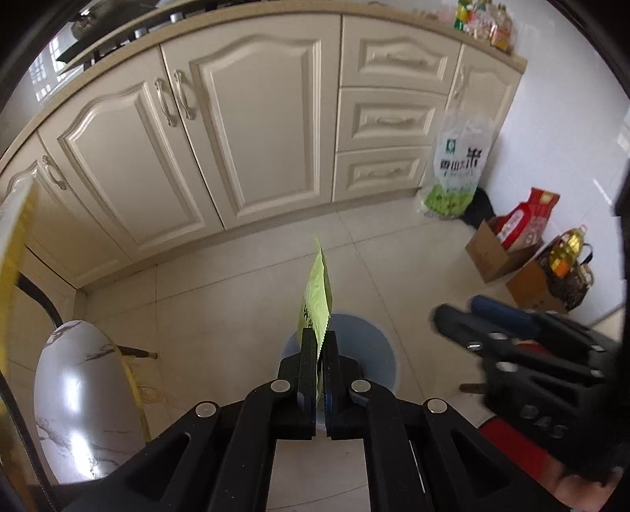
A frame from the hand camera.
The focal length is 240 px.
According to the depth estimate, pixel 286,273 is 0.84 m from the camera.
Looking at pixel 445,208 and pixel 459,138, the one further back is pixel 445,208.
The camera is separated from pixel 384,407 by 0.07 m.
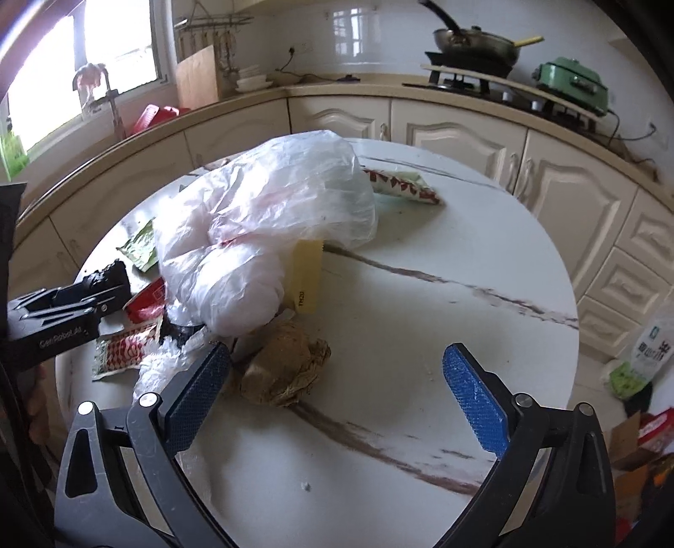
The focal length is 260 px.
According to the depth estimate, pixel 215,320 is 0.11 m from the camera.
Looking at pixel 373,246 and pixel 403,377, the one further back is pixel 373,246.
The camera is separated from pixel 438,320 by 0.14 m.
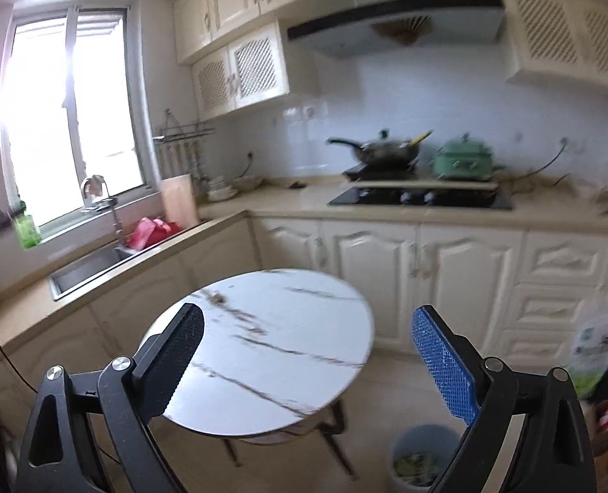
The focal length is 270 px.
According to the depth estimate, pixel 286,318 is 0.59 m from the camera.
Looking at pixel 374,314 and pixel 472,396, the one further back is pixel 374,314.
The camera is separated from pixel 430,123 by 1.16 m.
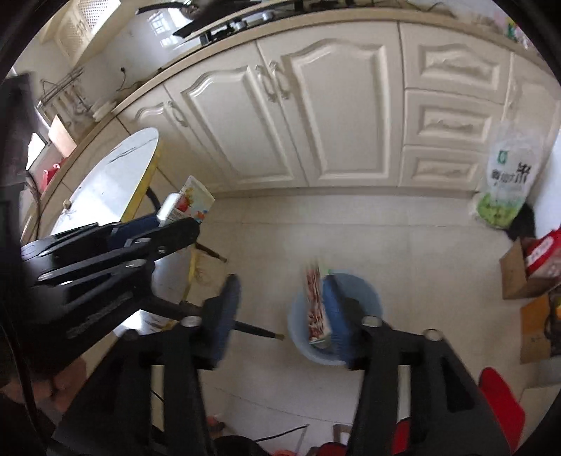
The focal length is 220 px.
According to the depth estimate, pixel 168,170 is 1.04 m from the camera.
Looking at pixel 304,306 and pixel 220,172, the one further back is pixel 220,172.
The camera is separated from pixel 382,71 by 0.43 m.
